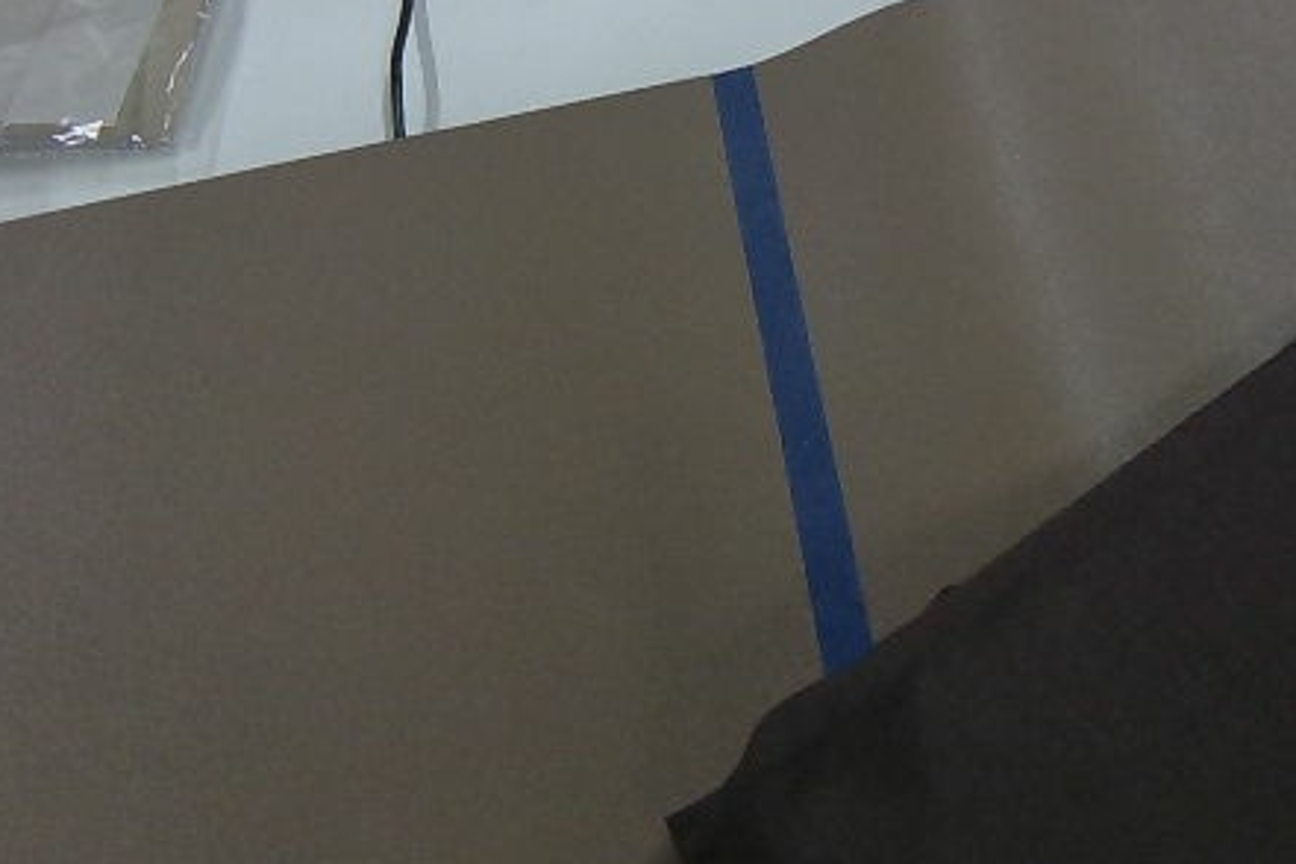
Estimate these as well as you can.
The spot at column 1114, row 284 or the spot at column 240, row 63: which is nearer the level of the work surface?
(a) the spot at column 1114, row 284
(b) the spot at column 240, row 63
(b)
